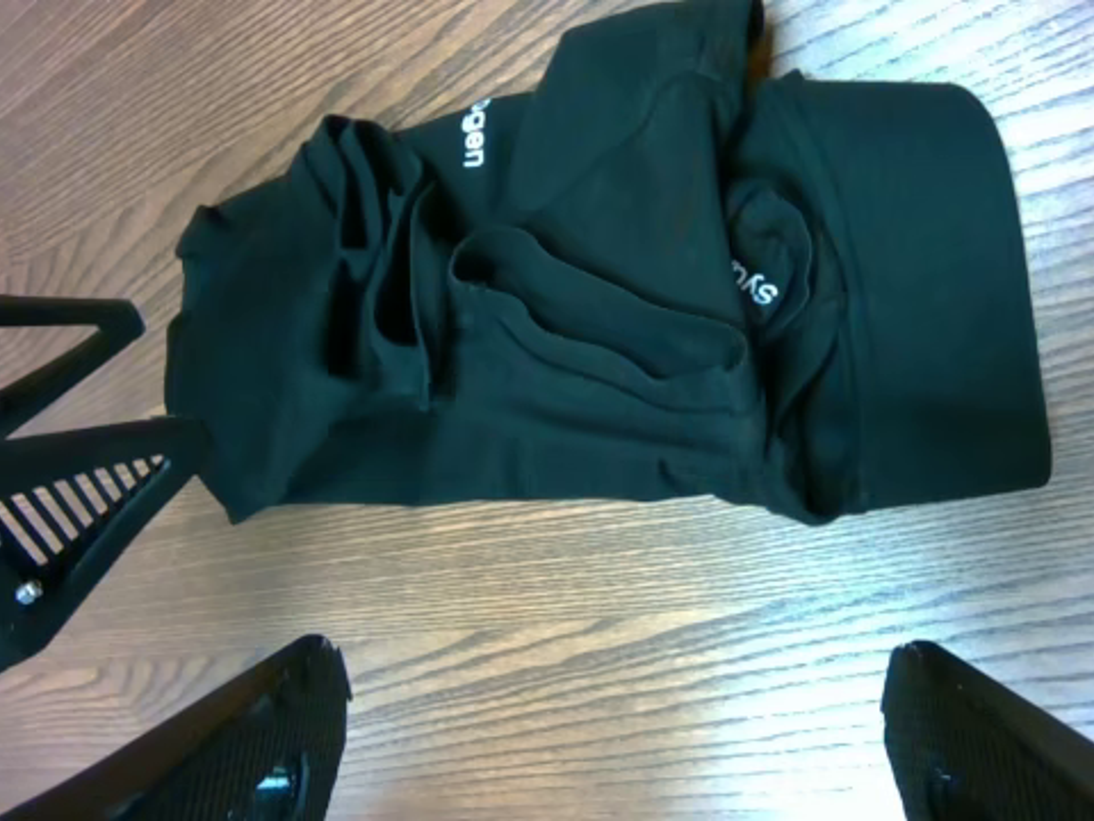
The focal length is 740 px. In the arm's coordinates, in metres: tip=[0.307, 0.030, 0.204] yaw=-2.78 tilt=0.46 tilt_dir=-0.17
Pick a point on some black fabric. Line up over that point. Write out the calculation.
Black fabric: pixel (648, 286)
Going straight down, the gripper lands at: (825, 409)
Gap right in the image: about -0.057 m
Gap up in the image: about 0.043 m
Image right, in the arm's axes = (cos(yaw), sin(yaw)) = (cos(-2.78), sin(-2.78)) = (-0.935, -0.354)
Image up, in the arm's axes = (-sin(yaw), cos(yaw)) = (0.354, -0.935)
Move = gap right * image right + gap up * image up = -0.057 * (-0.935, -0.354) + 0.043 * (0.354, -0.935) = (0.069, -0.020) m
Target = tip + move = (0.307, 0.030) + (0.069, -0.020) = (0.376, 0.010) m
Length of the move = sqrt(0.069^2 + (-0.020)^2) = 0.072 m
Lined up before the move (within 0.02 m)? 0.072 >= 0.02, so no
